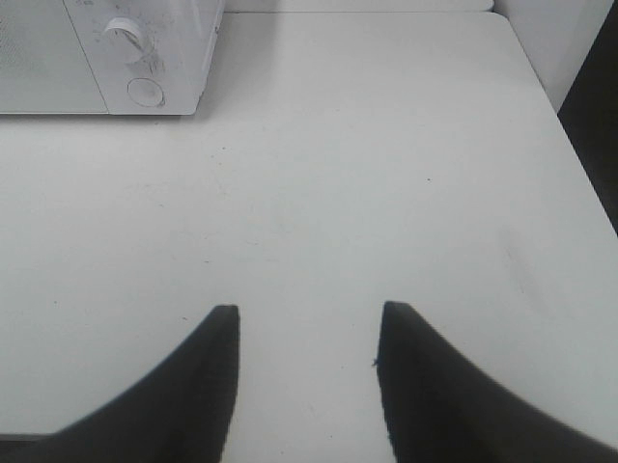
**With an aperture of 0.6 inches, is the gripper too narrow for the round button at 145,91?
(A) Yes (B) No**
(A) Yes

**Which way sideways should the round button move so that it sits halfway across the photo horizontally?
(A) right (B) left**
(A) right

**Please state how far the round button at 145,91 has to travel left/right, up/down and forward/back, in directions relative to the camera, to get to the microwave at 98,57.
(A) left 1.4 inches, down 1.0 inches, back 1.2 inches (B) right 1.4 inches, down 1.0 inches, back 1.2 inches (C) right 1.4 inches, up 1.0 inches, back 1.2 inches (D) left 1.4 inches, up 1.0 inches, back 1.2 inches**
(D) left 1.4 inches, up 1.0 inches, back 1.2 inches

